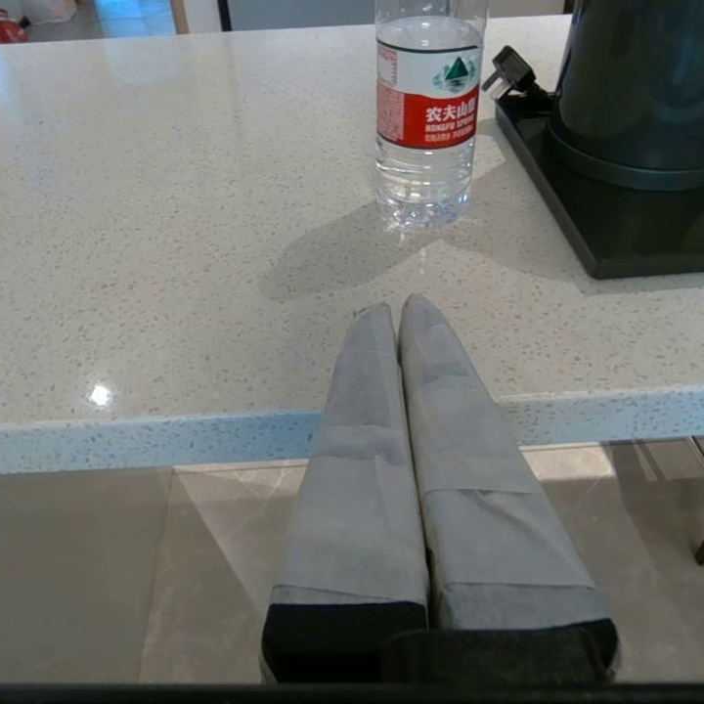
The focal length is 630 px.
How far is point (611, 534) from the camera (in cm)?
121.1
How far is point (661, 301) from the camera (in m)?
0.334
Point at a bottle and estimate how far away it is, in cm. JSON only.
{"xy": [429, 30], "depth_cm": 31.1}
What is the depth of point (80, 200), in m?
0.431
